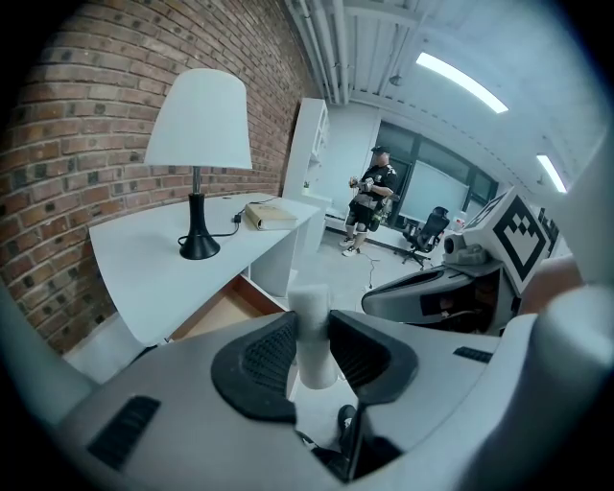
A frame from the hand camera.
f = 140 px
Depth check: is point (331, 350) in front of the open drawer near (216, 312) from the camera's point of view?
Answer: yes
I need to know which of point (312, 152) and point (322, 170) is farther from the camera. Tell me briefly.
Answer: Looks like point (322, 170).
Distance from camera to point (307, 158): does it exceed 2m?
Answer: no
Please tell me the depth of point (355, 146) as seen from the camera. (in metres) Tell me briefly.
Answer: 2.41m or so.
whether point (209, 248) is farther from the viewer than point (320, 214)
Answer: no
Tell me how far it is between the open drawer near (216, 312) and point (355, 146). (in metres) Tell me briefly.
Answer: They're about 3.14m apart.
